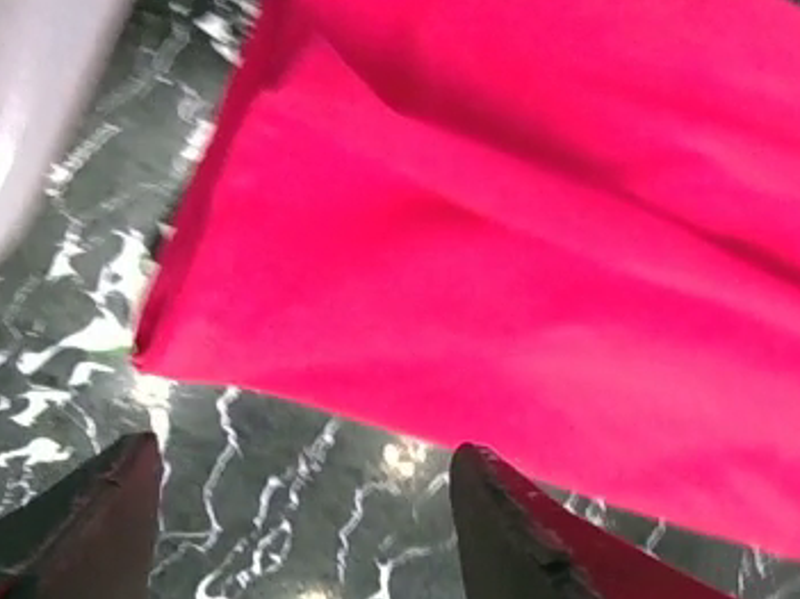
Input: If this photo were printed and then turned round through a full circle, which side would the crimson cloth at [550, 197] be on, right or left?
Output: Right
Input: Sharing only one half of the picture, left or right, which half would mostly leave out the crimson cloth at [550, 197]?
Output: Left
